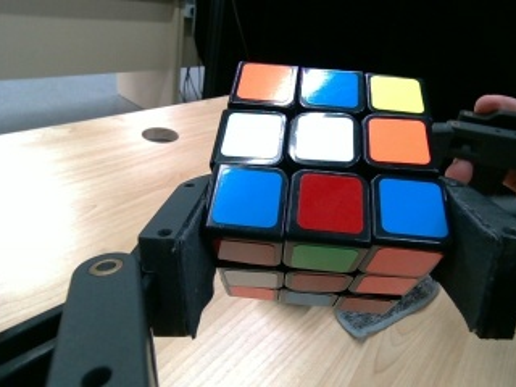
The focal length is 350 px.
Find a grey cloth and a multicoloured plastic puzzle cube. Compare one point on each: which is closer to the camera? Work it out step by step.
Grey cloth: at (363, 324), depth ≈ 27.5 cm
Multicoloured plastic puzzle cube: at (328, 220), depth ≈ 8.2 cm
Comparison: 8.2 < 27.5
Closer: multicoloured plastic puzzle cube
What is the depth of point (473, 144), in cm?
20.2
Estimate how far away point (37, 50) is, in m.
1.313
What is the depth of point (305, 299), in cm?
12.1
